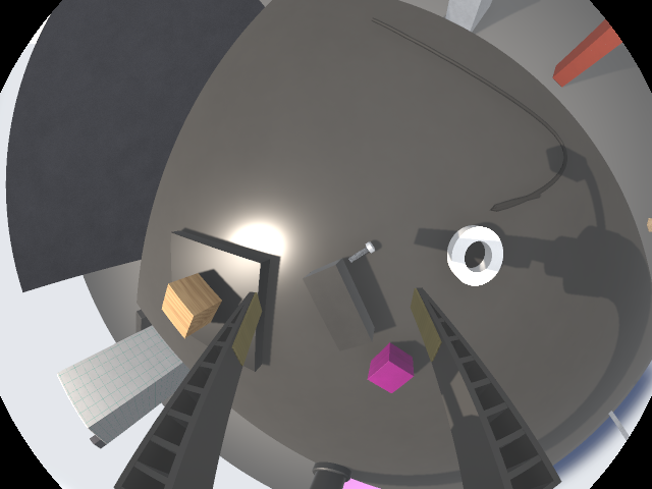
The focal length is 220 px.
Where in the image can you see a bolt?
(363, 252)

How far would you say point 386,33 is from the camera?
0.601 feet

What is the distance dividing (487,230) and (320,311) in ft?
0.62

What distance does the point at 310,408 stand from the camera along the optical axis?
0.980 feet

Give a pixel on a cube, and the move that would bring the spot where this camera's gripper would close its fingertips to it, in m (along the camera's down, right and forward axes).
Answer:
(391, 368), offset (0.100, 0.065, 0.082)

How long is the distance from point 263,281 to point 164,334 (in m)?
0.36

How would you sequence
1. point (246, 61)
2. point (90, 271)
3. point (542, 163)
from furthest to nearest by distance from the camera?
1. point (90, 271)
2. point (246, 61)
3. point (542, 163)

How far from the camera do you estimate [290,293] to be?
271 millimetres

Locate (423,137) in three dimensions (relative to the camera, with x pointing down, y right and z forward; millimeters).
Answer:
(-112, 102, 200)

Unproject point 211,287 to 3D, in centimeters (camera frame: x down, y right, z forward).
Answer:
(6.1, -16.1, 28.1)

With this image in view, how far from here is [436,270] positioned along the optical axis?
0.22 metres

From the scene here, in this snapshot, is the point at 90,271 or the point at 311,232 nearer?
the point at 311,232

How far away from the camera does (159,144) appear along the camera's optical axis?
0.39 m

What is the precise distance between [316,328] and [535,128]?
1.220ft

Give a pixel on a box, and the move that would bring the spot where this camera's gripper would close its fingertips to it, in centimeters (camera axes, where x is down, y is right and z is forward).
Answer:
[225,282], offset (1.7, -13.8, 14.4)

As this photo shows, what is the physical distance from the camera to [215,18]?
0.26 meters

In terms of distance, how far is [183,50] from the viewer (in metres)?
0.27

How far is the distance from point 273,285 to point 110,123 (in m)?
0.46

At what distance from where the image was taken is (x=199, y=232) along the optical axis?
301mm
